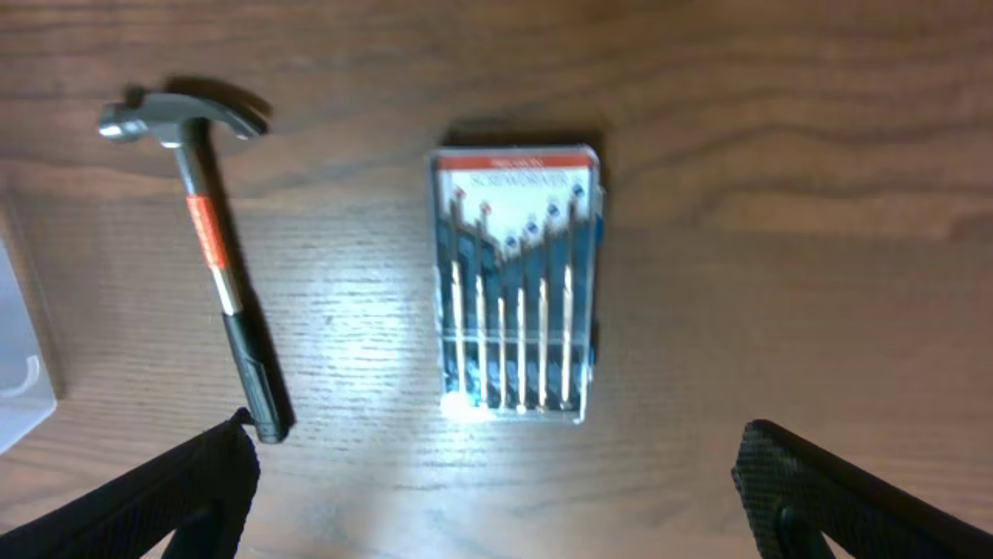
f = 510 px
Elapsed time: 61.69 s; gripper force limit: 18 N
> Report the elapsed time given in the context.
61.69 s
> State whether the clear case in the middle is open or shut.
The clear case is shut.
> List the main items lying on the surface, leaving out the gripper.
Hammer, precision screwdriver set, part of a pale container
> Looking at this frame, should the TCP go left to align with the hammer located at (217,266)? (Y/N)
Y
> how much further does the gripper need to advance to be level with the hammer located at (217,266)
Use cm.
14.4 centimeters
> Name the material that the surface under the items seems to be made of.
Wood
